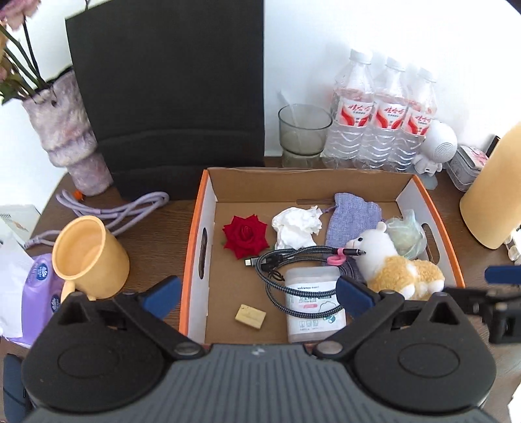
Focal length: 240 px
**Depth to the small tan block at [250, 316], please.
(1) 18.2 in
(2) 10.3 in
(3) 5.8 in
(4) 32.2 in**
2

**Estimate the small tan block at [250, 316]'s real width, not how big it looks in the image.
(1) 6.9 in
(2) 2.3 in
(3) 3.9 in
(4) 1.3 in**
4

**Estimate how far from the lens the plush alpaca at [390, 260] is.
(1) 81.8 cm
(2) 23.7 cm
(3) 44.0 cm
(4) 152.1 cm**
2

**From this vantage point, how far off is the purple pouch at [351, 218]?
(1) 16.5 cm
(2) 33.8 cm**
2

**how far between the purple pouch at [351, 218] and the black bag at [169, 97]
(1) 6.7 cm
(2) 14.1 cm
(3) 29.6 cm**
3

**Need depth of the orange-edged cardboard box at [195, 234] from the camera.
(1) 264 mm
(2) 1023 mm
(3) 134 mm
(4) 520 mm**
1

